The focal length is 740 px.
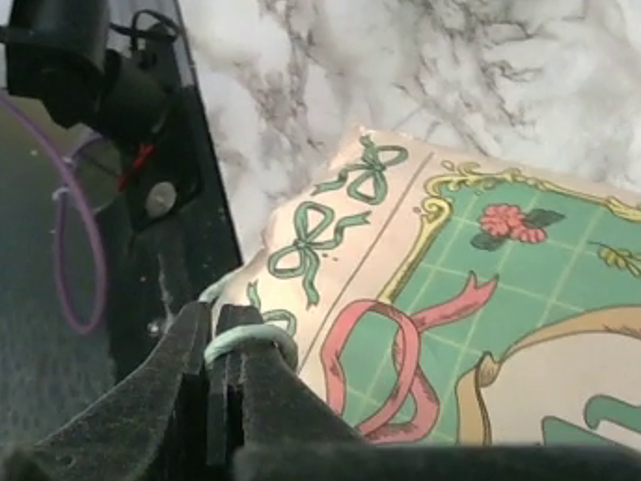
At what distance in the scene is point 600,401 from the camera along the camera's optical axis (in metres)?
0.346

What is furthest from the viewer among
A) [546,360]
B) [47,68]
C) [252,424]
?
[47,68]

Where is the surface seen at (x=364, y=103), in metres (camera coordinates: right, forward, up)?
(0.027, 0.475, 0.088)

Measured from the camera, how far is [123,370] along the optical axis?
0.511m

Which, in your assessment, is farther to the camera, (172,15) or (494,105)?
(172,15)

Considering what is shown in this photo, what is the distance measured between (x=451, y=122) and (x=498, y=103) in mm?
28

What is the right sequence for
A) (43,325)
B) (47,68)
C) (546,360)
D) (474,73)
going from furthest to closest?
(43,325) → (47,68) → (474,73) → (546,360)

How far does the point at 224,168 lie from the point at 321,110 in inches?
3.39

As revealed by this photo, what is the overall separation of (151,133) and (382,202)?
0.222m

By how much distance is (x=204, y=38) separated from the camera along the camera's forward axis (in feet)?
1.969

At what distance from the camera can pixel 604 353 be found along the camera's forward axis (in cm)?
35.2

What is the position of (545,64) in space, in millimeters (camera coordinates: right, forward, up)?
(122, 410, 96)

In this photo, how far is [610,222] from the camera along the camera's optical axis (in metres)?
0.373

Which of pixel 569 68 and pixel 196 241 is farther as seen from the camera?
pixel 196 241

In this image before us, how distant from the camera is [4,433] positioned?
22.14 inches

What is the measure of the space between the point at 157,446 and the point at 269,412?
0.017m

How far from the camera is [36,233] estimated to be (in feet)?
2.099

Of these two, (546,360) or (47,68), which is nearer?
(546,360)

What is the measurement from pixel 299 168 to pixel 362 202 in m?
0.061

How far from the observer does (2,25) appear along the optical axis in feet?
1.523

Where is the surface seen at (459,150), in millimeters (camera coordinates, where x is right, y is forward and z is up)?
(77, 421, 51)

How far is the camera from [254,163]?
0.513 meters

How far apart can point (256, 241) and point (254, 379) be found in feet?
1.267
